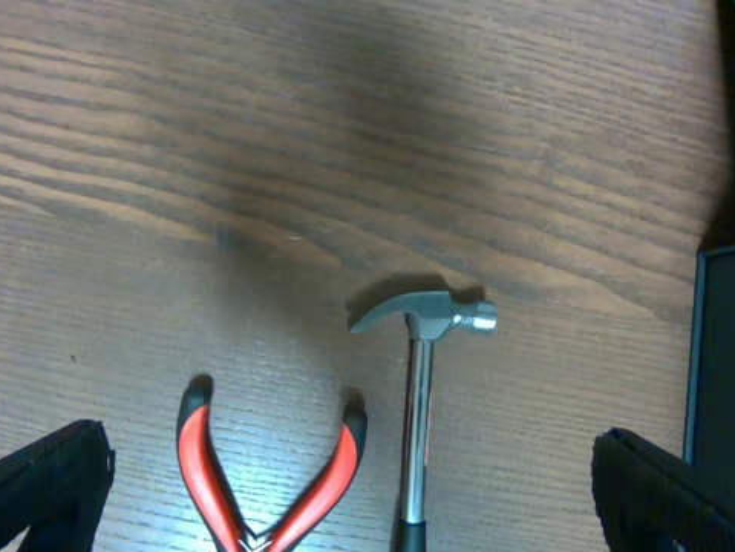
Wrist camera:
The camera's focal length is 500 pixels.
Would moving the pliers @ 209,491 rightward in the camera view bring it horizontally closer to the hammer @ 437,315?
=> yes
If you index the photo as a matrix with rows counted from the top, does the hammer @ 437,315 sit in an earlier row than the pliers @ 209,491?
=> yes
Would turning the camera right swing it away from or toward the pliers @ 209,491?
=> away from
